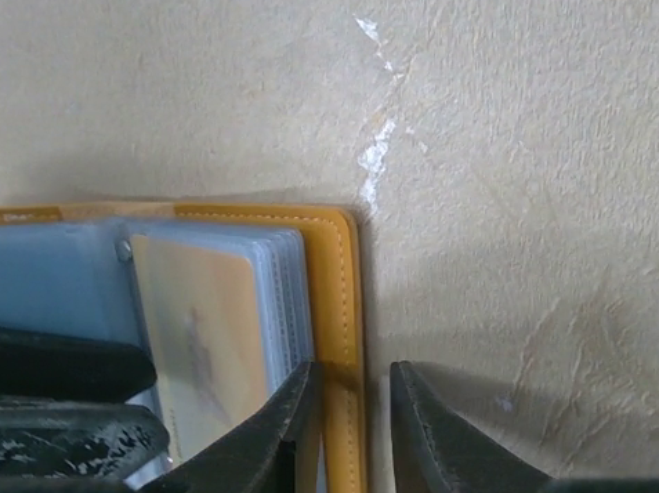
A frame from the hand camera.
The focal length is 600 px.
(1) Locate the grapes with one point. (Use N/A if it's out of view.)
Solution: N/A
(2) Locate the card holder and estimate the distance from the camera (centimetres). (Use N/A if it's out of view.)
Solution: 344,385, 15.4 cm
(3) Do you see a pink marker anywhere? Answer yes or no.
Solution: No
